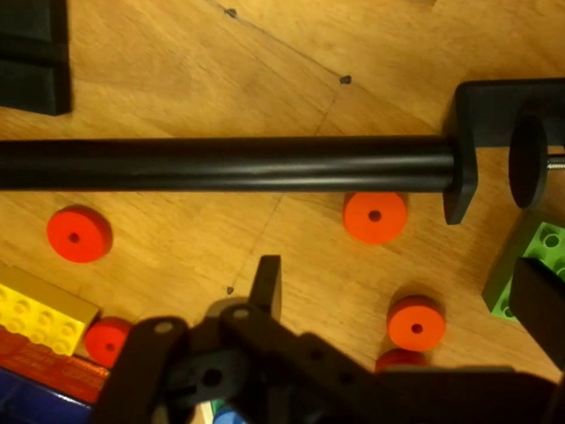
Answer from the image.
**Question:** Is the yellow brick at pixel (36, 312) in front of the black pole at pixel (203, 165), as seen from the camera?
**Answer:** No.

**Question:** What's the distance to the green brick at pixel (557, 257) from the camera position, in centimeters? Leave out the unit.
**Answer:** 22.3

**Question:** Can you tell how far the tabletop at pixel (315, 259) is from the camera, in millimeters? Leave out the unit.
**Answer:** 272

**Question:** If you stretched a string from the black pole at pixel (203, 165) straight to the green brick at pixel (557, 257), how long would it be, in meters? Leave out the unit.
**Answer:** 0.194

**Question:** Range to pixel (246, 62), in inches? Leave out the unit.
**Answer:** 9.2

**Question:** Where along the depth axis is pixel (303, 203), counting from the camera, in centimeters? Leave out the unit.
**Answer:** 25.9

